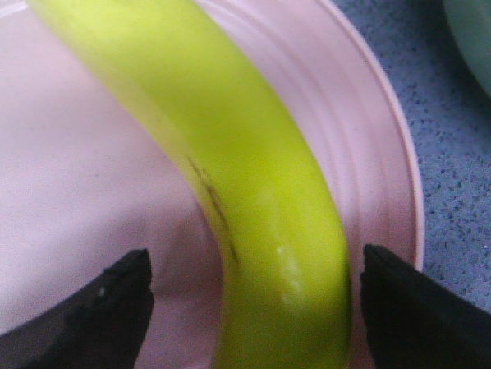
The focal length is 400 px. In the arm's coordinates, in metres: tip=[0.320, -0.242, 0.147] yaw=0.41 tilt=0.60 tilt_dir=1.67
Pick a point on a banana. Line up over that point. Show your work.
Banana: pixel (171, 66)
Where the gripper would land: (255, 295)
Offset right in the picture ≈ -0.028 m
Offset up in the picture ≈ 0.055 m
Picture right, in the arm's axes = (cos(yaw), sin(yaw)) = (cos(0.41), sin(0.41)) = (0.917, 0.399)
Picture up, in the arm's axes = (-sin(yaw), cos(yaw)) = (-0.399, 0.917)
Move = offset right × picture right + offset up × picture up = -0.028 × (0.917, 0.399) + 0.055 × (-0.399, 0.917) = (-0.048, 0.039) m
New position = tip + move = (0.320, -0.242) + (-0.048, 0.039) = (0.272, -0.203) m
Distance to move = √((-0.048)² + 0.039²) = 0.062 m
Lined up already (within 0.02 m)? 0.062 ≥ 0.02, so no
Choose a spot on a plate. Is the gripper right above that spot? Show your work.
Plate: pixel (87, 192)
Where the gripper would land: (255, 295)
Offset right in the picture ≈ -0.052 m
Offset up in the picture ≈ 0.030 m
Picture right, in the arm's axes = (cos(yaw), sin(yaw)) = (cos(0.41), sin(0.41)) = (0.917, 0.399)
Picture up, in the arm's axes = (-sin(yaw), cos(yaw)) = (-0.399, 0.917)
Move = offset right × picture right + offset up × picture up = -0.052 × (0.917, 0.399) + 0.030 × (-0.399, 0.917) = (-0.060, 0.007) m
New position = tip + move = (0.320, -0.242) + (-0.060, 0.007) = (0.260, -0.235) m
Distance to move = √((-0.060)² + 0.007²) = 0.060 m
Lined up (within 0.02 m)? 0.060 ≥ 0.02, so no
